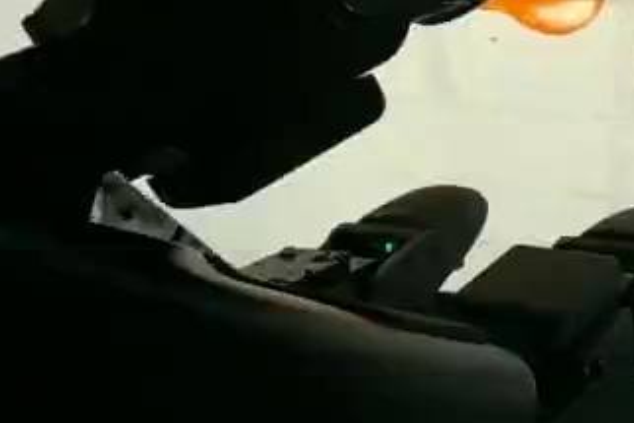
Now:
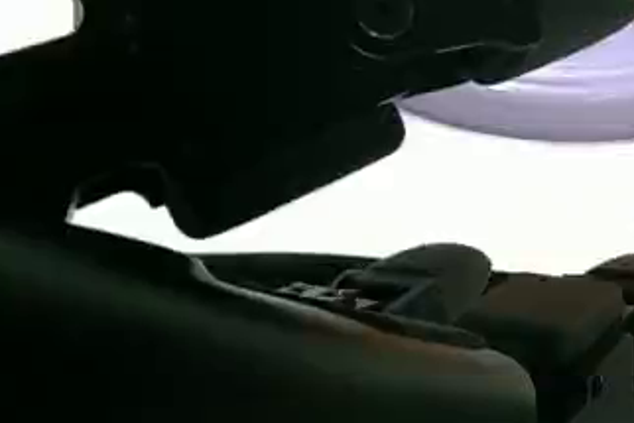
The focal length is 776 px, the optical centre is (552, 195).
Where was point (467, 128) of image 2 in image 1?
out of view
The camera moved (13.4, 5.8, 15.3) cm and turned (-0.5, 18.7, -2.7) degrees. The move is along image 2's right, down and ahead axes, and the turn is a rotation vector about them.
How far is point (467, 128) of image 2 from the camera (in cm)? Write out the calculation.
Match in image 1: out of view, so can't triangulate
Depth by eye ≈ 29.5 cm
